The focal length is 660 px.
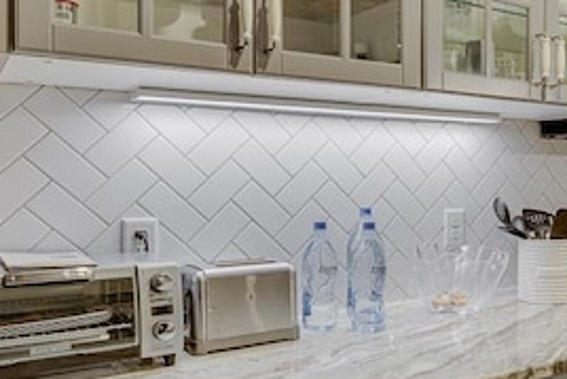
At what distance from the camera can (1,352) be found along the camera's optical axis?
1282mm

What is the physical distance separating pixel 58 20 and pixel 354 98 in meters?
0.76

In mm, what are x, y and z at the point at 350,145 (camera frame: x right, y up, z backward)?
(203, 129, -1908)

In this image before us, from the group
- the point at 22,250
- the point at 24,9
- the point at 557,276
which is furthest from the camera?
the point at 557,276

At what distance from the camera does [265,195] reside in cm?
180

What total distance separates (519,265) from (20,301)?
4.66 feet

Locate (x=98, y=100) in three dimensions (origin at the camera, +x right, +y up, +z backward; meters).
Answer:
(-0.42, 0.21, -1.64)

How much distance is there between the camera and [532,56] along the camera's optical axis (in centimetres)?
175

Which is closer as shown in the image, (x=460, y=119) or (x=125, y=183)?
(x=125, y=183)

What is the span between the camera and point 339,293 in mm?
1870

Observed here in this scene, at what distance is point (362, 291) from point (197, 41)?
86cm

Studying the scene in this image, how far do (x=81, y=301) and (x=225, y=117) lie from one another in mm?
621

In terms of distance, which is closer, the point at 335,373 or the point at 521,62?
the point at 335,373

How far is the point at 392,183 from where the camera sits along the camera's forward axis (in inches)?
77.9

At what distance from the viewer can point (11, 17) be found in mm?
1233

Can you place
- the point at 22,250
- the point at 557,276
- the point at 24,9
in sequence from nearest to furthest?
the point at 24,9
the point at 22,250
the point at 557,276

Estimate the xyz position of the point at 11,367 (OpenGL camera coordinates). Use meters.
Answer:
(-0.48, -0.32, -1.29)

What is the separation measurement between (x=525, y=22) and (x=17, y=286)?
139 centimetres

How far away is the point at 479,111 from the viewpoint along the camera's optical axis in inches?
78.3

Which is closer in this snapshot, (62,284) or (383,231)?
(62,284)

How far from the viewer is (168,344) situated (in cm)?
140

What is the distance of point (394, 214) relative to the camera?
6.51ft

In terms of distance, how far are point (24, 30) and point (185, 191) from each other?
1.95 feet
